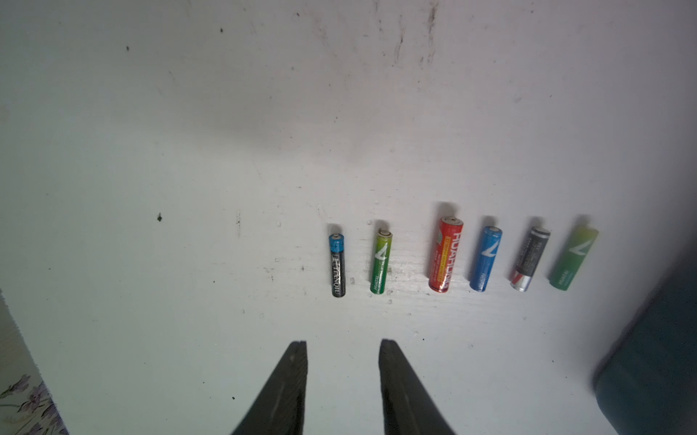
Give the fingertip-relative position of the blue battery at (492, 233), gripper frame.
Travel 3.7 inches right, 0.3 inches up and 2.8 inches forward.
Could you tell me the side and height adjustment to line the gripper up with the slim green battery at (584, 236)?
I'd say 6.0 inches right and 0.2 inches up.
For this frame, decide whether the end effector is aligned with the red battery at (451, 224) to within 1 inch.
nope
